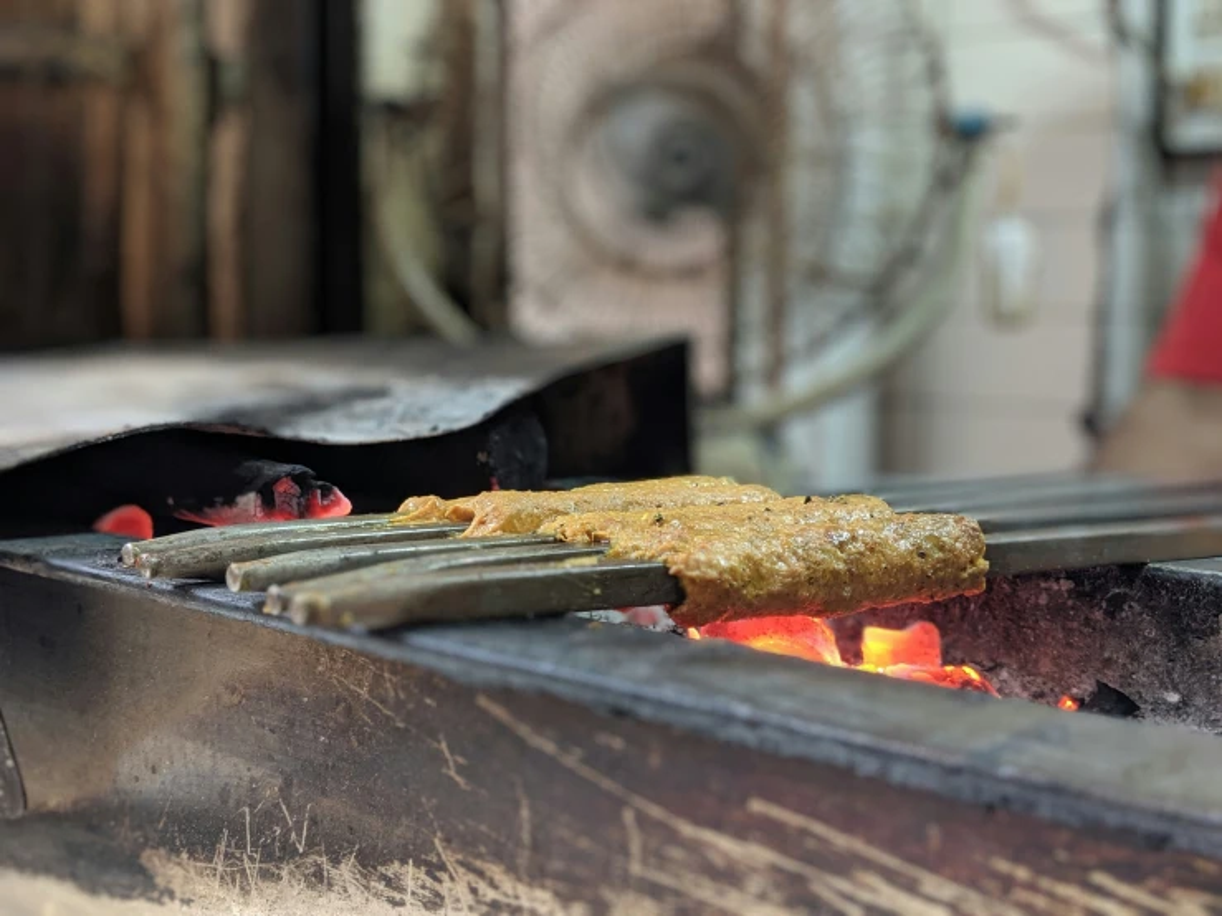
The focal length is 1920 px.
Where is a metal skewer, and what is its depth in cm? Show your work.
Pixel: (275, 548)
Opposite edges: (136, 567), (463, 524)
Apparent size = √((463 − 136)² + (567 − 524)²) = 330 px
True size ≈ 14.0 cm
Distance = focal length × true size ÷ apparent size = 1920 × 14.0 ÷ 330 = 81.5 cm
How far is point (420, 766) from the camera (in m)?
0.76
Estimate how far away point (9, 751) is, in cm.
92.2
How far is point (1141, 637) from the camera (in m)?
0.93
